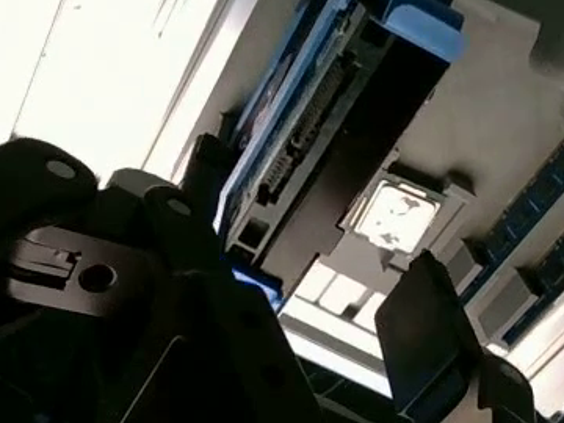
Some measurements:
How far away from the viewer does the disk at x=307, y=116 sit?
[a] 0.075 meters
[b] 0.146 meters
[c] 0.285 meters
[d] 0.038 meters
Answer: b
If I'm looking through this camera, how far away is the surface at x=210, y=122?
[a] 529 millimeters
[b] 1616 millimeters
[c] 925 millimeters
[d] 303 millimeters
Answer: d
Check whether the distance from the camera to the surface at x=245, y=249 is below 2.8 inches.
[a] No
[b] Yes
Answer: a
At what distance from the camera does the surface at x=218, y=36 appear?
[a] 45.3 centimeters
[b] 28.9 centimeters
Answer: b
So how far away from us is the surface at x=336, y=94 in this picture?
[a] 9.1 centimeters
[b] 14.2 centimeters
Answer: b
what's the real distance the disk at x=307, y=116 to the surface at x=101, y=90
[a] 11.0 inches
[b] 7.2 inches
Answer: b
